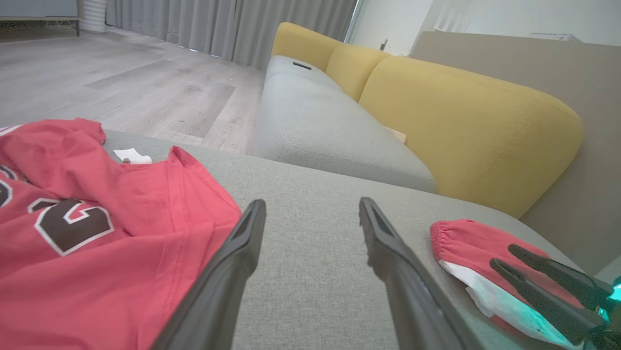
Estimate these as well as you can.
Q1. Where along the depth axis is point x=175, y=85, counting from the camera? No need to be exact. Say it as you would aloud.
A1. one hundred seventy-two centimetres

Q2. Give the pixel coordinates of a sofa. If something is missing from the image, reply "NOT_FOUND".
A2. x=340, y=141

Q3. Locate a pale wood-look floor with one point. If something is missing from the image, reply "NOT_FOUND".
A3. x=121, y=83

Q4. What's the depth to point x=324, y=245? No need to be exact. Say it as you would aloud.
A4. twenty-seven centimetres

